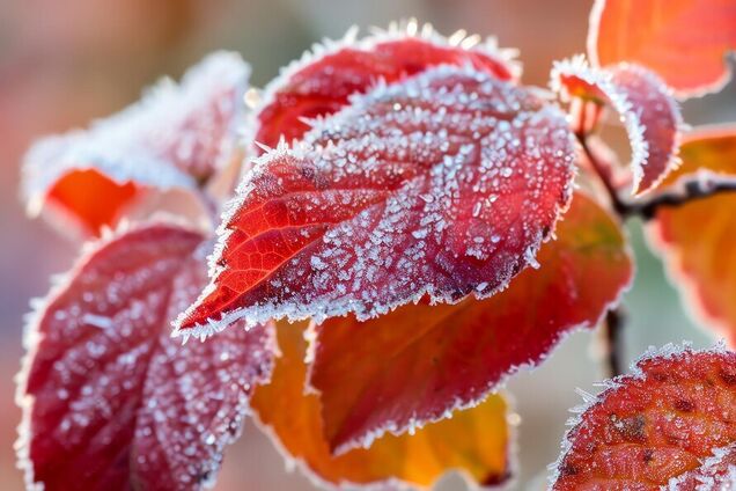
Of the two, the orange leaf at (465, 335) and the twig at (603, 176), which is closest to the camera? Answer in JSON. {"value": "orange leaf"}
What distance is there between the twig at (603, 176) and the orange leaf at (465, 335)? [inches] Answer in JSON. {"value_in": 1.7}
